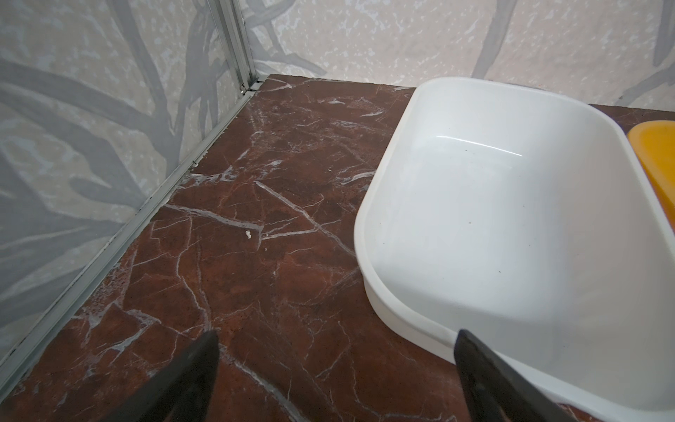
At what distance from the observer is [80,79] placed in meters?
0.224

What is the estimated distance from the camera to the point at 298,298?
179 mm

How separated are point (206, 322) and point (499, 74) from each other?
0.472 metres

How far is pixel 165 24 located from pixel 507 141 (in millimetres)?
426

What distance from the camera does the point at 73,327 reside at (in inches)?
6.67

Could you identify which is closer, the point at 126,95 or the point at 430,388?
the point at 430,388

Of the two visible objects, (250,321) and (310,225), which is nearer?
(250,321)

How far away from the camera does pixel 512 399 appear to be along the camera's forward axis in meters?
0.064

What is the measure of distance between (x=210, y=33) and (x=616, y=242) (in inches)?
19.87

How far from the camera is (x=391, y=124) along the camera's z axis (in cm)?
31.1

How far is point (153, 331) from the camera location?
16.7cm

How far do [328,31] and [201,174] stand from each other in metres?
0.285

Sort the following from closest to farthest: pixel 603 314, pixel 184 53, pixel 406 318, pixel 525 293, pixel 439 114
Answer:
pixel 406 318 → pixel 603 314 → pixel 525 293 → pixel 439 114 → pixel 184 53

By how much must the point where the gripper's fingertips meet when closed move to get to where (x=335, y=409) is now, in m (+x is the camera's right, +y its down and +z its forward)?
(0.000, 0.060, 0.046)

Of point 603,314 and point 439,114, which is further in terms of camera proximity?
point 439,114

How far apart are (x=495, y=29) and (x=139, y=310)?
49.4 centimetres

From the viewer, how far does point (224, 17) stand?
358mm

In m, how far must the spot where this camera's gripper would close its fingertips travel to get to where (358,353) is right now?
0.075

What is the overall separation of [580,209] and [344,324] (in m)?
0.208

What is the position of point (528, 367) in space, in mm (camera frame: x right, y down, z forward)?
(77, 59, 94)

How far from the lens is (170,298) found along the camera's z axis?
181 mm

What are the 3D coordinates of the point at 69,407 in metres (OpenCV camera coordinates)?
(-0.161, 0.111, 0.143)

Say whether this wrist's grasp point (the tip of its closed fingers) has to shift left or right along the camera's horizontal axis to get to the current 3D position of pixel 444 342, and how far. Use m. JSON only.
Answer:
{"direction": "right", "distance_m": 0.048}

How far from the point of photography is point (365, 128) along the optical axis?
306mm

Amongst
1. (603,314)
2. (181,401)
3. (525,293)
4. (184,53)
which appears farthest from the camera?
(184,53)

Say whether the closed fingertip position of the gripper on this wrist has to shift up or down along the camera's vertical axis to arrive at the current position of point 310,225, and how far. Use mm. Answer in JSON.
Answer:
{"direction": "up", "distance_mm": 37}

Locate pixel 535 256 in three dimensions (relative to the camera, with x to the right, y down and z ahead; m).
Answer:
(0.160, 0.035, 0.191)
